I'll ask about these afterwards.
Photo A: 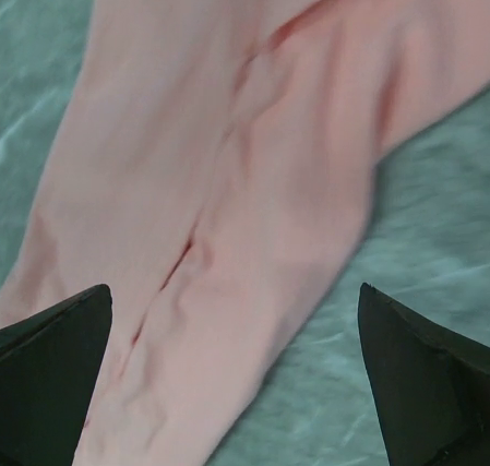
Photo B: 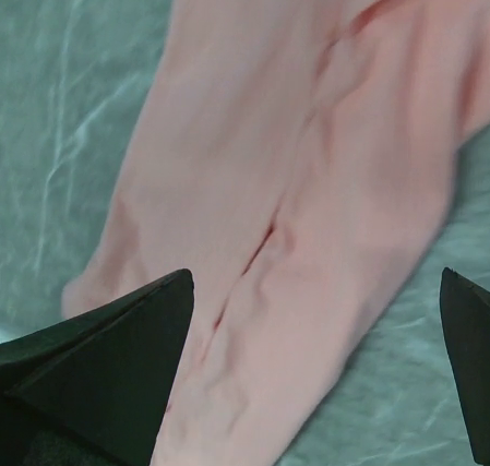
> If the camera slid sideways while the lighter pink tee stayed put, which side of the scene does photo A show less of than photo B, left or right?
Left
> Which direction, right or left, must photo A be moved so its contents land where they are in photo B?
Right
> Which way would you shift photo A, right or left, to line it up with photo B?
Right
